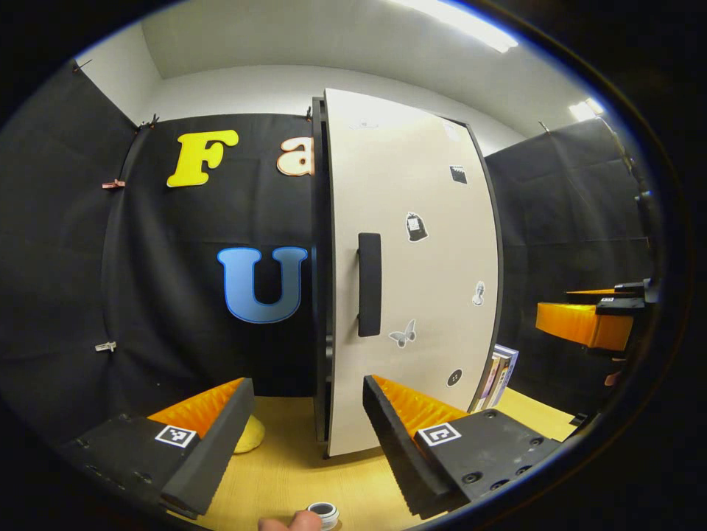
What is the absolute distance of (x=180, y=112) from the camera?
0.642 m

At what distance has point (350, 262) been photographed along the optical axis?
309 mm

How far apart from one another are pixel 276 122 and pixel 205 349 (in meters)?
1.078

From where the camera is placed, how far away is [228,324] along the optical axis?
68.9 centimetres

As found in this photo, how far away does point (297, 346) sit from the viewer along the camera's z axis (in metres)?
0.754

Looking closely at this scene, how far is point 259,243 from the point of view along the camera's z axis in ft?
2.419

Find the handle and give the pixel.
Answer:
(369, 285)

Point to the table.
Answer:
(294, 472)

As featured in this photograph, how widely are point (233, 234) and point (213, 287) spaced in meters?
0.217

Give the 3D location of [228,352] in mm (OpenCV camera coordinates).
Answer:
(-421, 351, 683)

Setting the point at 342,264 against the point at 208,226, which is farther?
the point at 208,226

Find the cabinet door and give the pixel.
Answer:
[417, 258]

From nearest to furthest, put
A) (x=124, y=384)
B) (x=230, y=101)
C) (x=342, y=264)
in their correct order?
(x=342, y=264) < (x=124, y=384) < (x=230, y=101)

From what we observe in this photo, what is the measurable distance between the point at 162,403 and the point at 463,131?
1.423 m

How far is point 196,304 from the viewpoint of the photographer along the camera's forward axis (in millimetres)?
656

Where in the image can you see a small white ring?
[322, 512]

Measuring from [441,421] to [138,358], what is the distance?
1003 mm

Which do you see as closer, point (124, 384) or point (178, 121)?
point (124, 384)

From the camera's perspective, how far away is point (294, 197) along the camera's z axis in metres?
0.792

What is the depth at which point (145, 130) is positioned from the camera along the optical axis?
1.860 ft

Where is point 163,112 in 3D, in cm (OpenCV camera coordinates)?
(-84.5, -87.1, 61.1)
